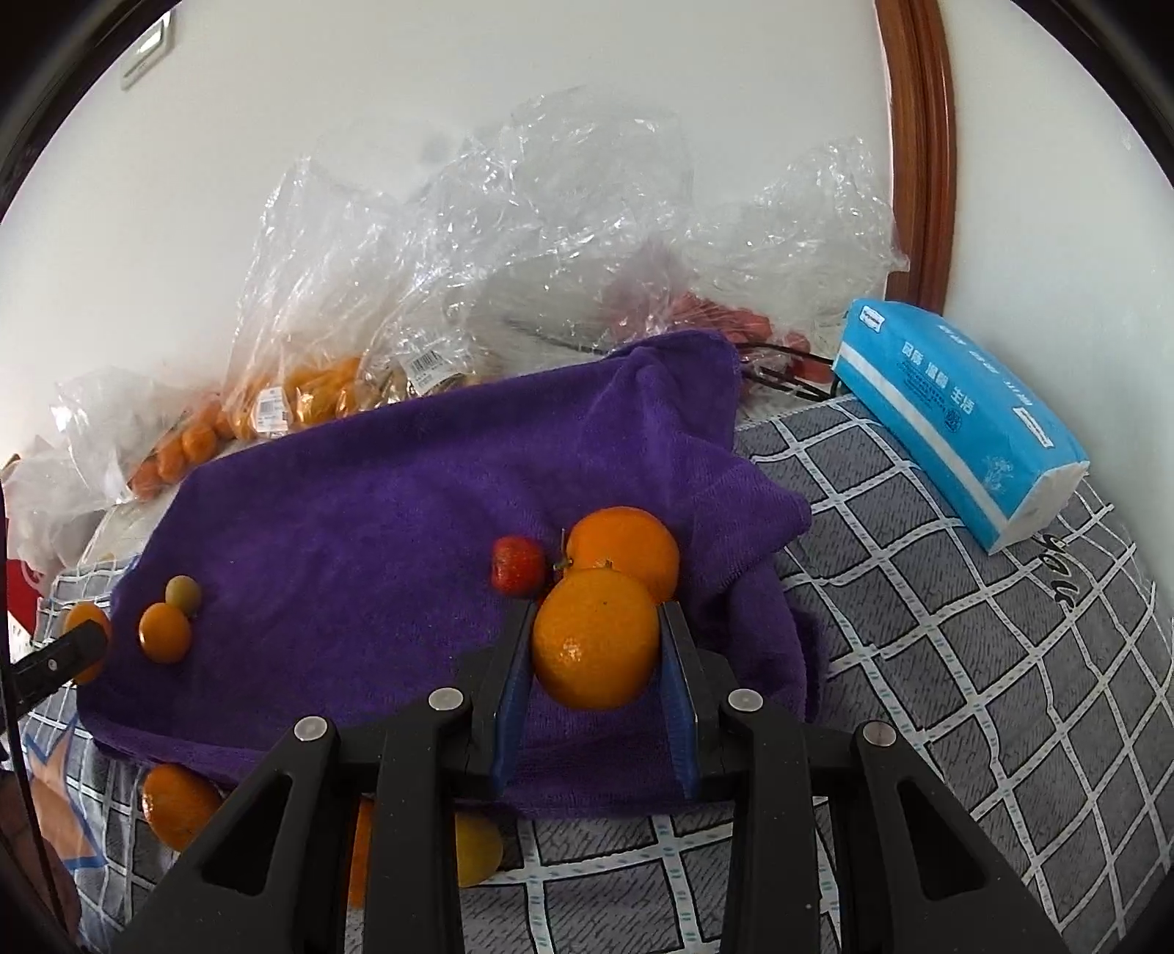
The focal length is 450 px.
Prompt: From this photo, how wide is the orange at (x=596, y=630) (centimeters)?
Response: 3.0 cm.

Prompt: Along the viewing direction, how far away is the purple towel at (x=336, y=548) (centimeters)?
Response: 20.5 cm.

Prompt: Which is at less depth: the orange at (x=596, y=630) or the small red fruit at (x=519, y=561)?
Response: The orange.

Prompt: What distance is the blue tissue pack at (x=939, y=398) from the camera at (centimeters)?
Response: 17.0 cm.

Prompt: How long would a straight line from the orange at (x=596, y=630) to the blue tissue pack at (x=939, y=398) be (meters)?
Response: 0.198 m.

